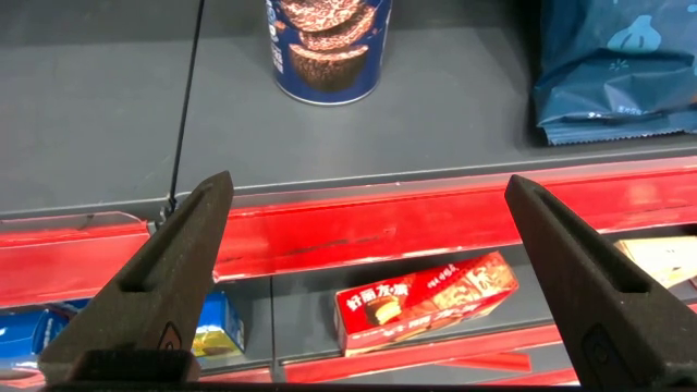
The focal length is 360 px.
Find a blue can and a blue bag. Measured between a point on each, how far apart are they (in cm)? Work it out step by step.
Blue can: at (328, 33), depth ≈ 18.2 cm
Blue bag: at (615, 88), depth ≈ 17.7 cm
Difference in the image plane ≈ 14.8 cm
Depth difference = 18.2 - 17.7 = 0.5 cm
Straight-line distance = sqrt(difference in the image plane^2 + depth difference^2) = sqrt(14.8^2 + 0.5^2) = 14.8 cm
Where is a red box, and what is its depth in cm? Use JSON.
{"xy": [390, 309], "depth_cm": 44.7}
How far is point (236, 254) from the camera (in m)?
0.180
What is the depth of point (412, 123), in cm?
21.0
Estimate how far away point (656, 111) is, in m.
0.180
